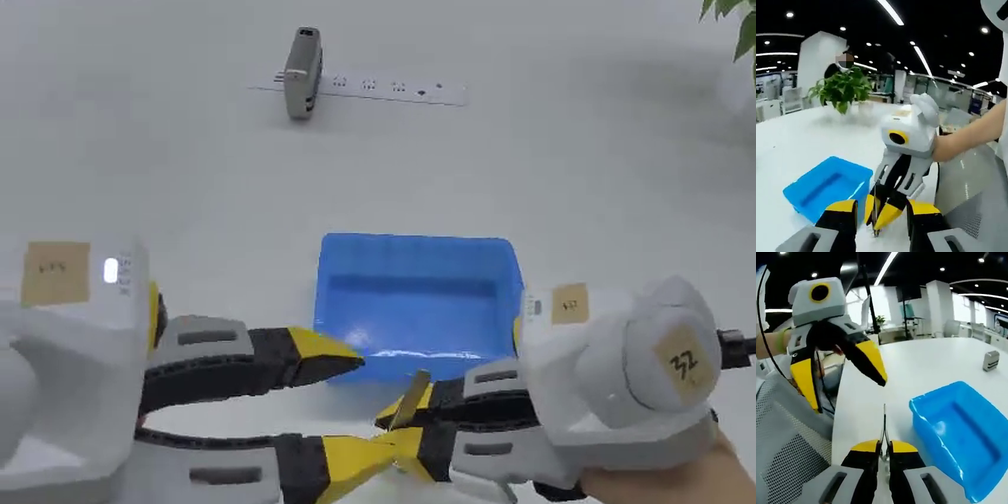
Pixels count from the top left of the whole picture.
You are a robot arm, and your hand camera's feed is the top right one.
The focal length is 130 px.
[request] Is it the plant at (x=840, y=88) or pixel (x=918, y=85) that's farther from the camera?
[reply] Pixel (x=918, y=85) is the more distant one.
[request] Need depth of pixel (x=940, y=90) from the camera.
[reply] 490.3cm from the camera.
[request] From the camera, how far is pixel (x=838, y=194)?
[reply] Looks like 23.5cm.
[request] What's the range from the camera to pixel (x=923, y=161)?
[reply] Roughly 16.9cm.
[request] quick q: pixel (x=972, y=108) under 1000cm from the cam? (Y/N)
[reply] Y
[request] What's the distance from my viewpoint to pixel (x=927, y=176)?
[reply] 33.5cm, roughly.
